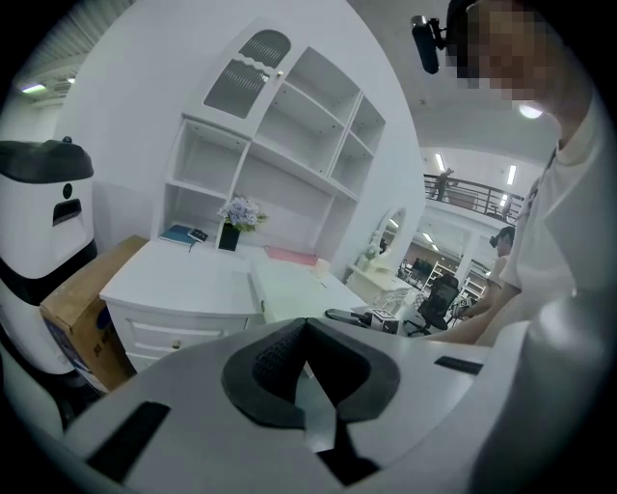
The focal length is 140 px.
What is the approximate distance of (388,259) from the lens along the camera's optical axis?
5.881ft

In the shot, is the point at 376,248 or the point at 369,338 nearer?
the point at 369,338

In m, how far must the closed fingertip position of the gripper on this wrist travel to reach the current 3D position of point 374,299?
1.27

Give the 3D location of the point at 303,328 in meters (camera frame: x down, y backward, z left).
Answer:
(0.058, -0.097, 0.002)

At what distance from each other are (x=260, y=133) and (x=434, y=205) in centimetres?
463.9

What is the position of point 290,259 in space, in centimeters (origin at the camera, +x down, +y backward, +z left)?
(7.0, -86.2, 8.8)

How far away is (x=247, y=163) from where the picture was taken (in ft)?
2.29

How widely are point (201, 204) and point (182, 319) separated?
0.61 metres

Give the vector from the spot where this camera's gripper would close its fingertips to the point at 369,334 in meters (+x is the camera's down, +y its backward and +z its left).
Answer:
(-0.001, 0.033, -0.031)

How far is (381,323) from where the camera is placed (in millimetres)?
273

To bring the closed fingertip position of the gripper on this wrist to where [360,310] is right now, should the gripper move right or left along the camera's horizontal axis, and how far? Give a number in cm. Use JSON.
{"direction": "right", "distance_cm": 26.1}

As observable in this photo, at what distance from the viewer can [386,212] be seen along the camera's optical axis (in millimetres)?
1415

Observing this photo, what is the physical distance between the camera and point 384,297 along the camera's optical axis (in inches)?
45.49

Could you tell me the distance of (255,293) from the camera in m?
0.45

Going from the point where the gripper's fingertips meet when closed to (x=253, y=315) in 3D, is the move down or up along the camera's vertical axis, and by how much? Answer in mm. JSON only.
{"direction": "down", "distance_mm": 130}

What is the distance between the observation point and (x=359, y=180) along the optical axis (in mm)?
868

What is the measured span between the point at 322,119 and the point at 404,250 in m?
2.13

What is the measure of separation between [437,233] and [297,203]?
470.9 cm

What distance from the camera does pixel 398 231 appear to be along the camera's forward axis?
1.70 metres

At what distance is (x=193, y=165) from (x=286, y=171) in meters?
0.51

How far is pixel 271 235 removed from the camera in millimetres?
930

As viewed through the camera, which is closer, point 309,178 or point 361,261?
point 309,178

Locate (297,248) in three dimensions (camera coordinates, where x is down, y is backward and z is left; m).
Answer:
(0.008, -1.064, 0.059)

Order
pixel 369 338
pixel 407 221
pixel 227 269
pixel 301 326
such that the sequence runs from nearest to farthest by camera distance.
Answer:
1. pixel 369 338
2. pixel 301 326
3. pixel 227 269
4. pixel 407 221

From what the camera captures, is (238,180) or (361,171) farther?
(361,171)

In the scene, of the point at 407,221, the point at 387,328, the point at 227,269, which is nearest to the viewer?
the point at 387,328

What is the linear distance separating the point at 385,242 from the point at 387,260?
249 millimetres
